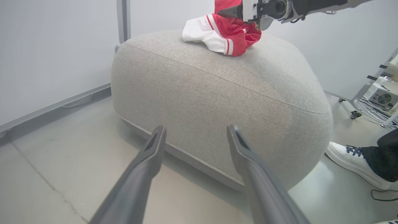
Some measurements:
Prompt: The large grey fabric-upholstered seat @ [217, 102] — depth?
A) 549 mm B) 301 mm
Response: B) 301 mm

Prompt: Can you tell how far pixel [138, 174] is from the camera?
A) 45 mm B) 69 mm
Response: B) 69 mm

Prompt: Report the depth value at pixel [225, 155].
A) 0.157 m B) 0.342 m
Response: B) 0.342 m

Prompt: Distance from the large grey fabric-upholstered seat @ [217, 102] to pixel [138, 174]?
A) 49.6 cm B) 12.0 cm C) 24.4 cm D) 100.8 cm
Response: C) 24.4 cm

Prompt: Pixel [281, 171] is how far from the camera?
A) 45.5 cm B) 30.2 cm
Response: B) 30.2 cm

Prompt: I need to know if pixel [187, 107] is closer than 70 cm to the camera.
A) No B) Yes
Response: B) Yes

